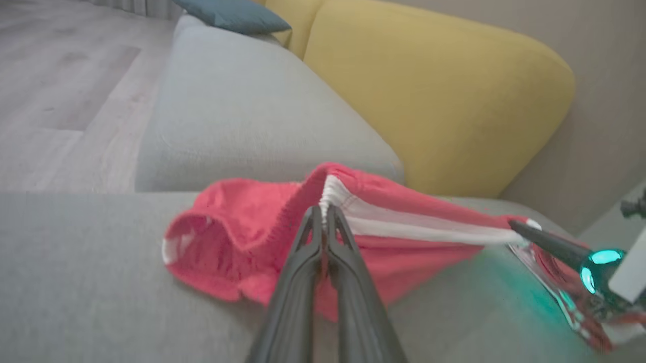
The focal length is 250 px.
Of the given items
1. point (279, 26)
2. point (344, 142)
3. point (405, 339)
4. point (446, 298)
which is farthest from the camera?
point (279, 26)

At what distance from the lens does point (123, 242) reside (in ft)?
0.644

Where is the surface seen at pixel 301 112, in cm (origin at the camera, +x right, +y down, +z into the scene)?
(-5.1, -18.5, 57.0)

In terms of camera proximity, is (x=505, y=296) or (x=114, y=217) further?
(x=505, y=296)

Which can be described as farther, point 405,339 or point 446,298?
point 446,298

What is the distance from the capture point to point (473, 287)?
0.269m

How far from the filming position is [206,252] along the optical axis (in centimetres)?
19.1

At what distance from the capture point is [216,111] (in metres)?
0.465

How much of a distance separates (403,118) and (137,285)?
0.683m

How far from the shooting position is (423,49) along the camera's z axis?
644 mm

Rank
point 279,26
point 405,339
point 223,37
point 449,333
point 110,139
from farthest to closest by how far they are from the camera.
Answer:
1. point 279,26
2. point 223,37
3. point 110,139
4. point 449,333
5. point 405,339

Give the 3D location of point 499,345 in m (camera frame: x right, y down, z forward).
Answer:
(0.161, 0.140, 0.217)

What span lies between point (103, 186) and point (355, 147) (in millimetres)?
700

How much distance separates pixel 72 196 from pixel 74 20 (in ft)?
8.451

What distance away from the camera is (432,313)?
224mm

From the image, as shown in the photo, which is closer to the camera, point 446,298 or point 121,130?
point 446,298

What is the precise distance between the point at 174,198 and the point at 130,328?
0.462 ft

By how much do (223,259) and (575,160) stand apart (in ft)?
2.726

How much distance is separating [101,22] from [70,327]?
2.769 m

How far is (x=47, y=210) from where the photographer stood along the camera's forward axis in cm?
20.3

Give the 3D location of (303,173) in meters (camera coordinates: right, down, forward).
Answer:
(-0.038, -0.037, 0.468)

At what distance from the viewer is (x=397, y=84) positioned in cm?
71.2

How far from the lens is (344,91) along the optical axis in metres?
0.959
